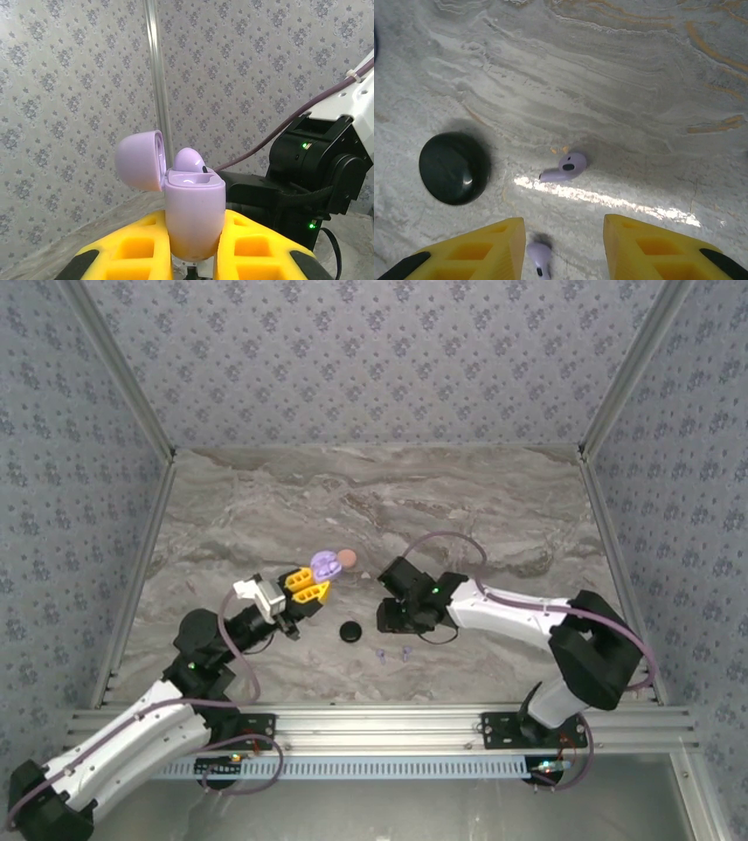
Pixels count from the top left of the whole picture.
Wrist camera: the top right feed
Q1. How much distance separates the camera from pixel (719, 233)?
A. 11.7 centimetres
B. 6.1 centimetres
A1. A. 11.7 centimetres

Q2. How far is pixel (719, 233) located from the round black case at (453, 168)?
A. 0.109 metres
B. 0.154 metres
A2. B. 0.154 metres

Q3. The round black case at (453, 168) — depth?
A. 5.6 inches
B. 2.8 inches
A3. A. 5.6 inches

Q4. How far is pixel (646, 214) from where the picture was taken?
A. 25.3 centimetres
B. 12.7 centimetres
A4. B. 12.7 centimetres

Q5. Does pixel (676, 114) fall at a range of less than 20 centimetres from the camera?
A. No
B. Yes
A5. B. Yes

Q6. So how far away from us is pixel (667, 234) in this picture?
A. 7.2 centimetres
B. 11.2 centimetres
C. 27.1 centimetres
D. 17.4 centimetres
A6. A. 7.2 centimetres

